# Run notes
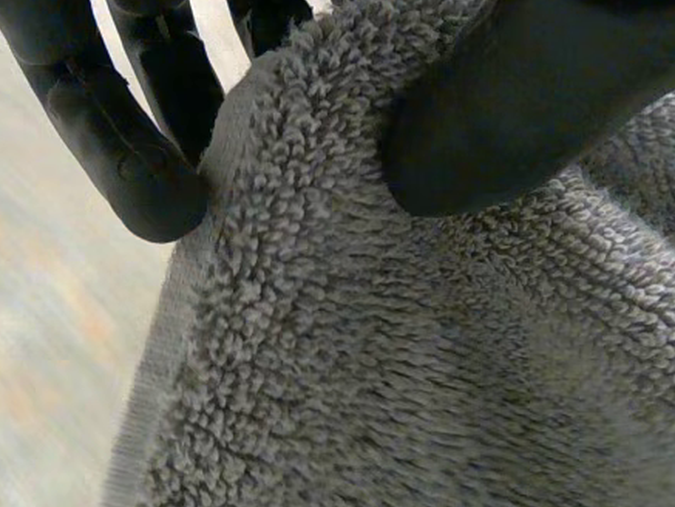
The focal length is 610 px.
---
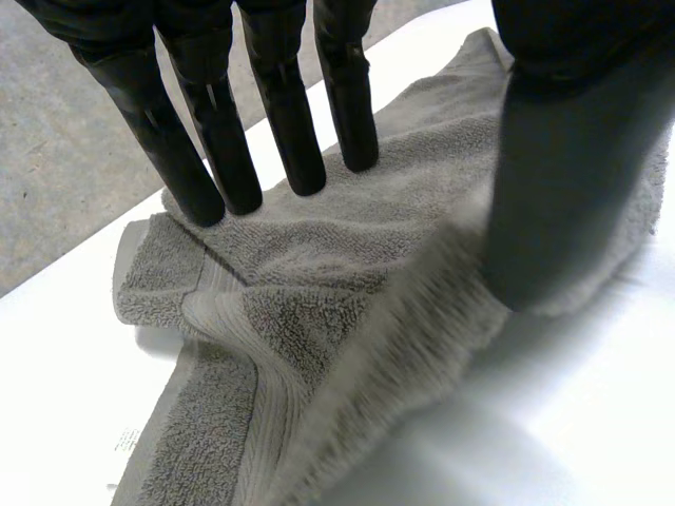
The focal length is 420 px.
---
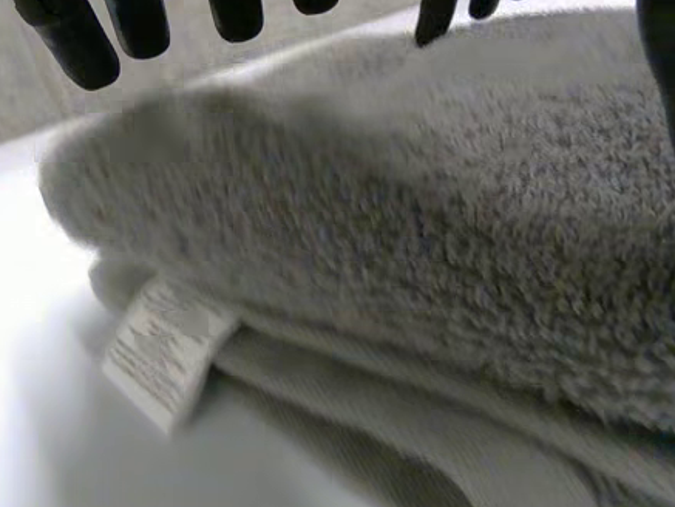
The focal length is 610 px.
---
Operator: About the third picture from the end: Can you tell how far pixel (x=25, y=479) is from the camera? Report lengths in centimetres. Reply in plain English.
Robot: 54.8 cm, roughly.
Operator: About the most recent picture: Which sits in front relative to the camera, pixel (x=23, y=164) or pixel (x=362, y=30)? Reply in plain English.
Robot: Pixel (x=23, y=164), I think.
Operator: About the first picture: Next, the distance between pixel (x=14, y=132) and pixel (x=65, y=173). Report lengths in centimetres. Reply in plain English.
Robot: 6.1 cm or so.
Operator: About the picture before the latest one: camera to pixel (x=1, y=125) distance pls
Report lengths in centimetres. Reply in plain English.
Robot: 55.3 cm from the camera.
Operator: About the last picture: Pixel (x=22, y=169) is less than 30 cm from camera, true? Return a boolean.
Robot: False
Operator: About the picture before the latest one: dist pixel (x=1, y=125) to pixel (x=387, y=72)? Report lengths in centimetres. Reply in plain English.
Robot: 57.6 cm
